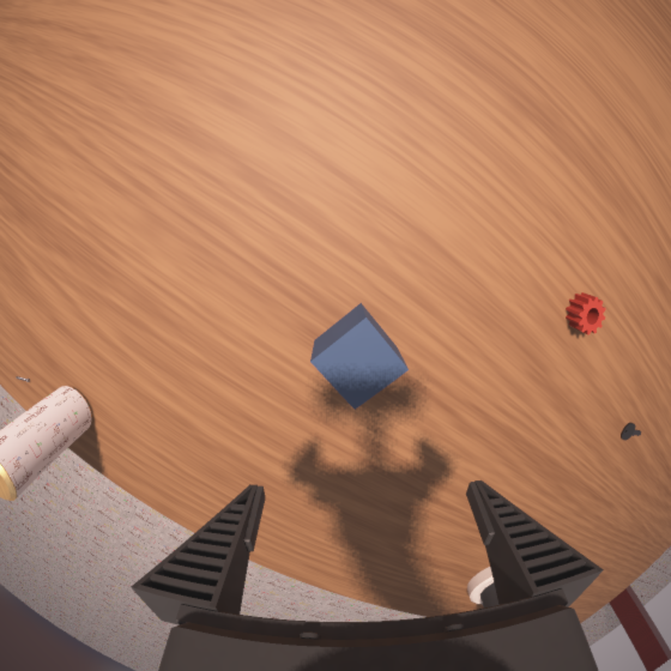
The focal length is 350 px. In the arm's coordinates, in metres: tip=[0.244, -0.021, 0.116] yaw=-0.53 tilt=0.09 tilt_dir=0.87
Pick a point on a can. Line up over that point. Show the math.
Can: at (40, 439)
Going straight down, the gripper lands at: (354, 374)
Gap right in the image ≈ -0.265 m
Gap up in the image ≈ -0.056 m
Image right, in the arm's axes = (cos(yaw), sin(yaw)) = (cos(-0.53), sin(-0.53)) = (0.863, -0.506)
Image up, in the arm's axes = (-sin(yaw), cos(yaw)) = (0.506, 0.863)
Move = gap right * image right + gap up * image up = -0.265 * (0.863, -0.506) + (-0.056) * (0.506, 0.863) = (-0.257, 0.086) m
New position = tip + move = (0.244, -0.021) + (-0.257, 0.086) = (-0.013, 0.065) m
Length of the move = sqrt((-0.257)^2 + 0.086^2) = 0.271 m
Already lined up (within 0.02 m)? 0.271 >= 0.02, so no
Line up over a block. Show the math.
Block: at (357, 357)
Going straight down, the gripper lands at: (354, 374)
Gap right in the image ≈ 0.001 m
Gap up in the image ≈ 0.011 m
Image right, in the arm's axes = (cos(yaw), sin(yaw)) = (cos(-0.53), sin(-0.53)) = (0.863, -0.506)
Image up, in the arm's axes = (-sin(yaw), cos(yaw)) = (0.506, 0.863)
Move = gap right * image right + gap up * image up = 0.001 * (0.863, -0.506) + 0.011 * (0.506, 0.863) = (0.006, 0.009) m
New position = tip + move = (0.244, -0.021) + (0.006, 0.009) = (0.250, -0.012) m
Length of the move = sqrt(0.006^2 + 0.009^2) = 0.011 m
Already lined up (within 0.02 m)? 0.011 < 0.02, so yes
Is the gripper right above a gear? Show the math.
Gear: at (580, 313)
Going straight down, the gripper lands at: (354, 374)
Gap right in the image ≈ 0.193 m
Gap up in the image ≈ 0.038 m
Image right, in the arm's axes = (cos(yaw), sin(yaw)) = (cos(-0.53), sin(-0.53)) = (0.863, -0.506)
Image up, in the arm's axes = (-sin(yaw), cos(yaw)) = (0.506, 0.863)
Move = gap right * image right + gap up * image up = 0.193 * (0.863, -0.506) + 0.038 * (0.506, 0.863) = (0.186, -0.065) m
New position = tip + move = (0.244, -0.021) + (0.186, -0.065) = (0.430, -0.086) m
Length of the move = sqrt(0.186^2 + (-0.065)^2) = 0.197 m
Lined up (within 0.02 m)? 0.197 >= 0.02, so no
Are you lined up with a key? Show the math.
Key: at (629, 431)
Going straight down, the gripper lands at: (354, 374)
Gap right in the image ≈ 0.342 m
Gap up in the image ≈ -0.108 m
Image right, in the arm's axes = (cos(yaw), sin(yaw)) = (cos(-0.53), sin(-0.53)) = (0.863, -0.506)
Image up, in the arm's axes = (-sin(yaw), cos(yaw)) = (0.506, 0.863)
Move = gap right * image right + gap up * image up = 0.342 * (0.863, -0.506) + (-0.108) * (0.506, 0.863) = (0.240, -0.266) m
New position = tip + move = (0.244, -0.021) + (0.240, -0.266) = (0.484, -0.287) m
Length of the move = sqrt(0.240^2 + (-0.266)^2) = 0.358 m
Lined up (within 0.02 m)? 0.358 >= 0.02, so no
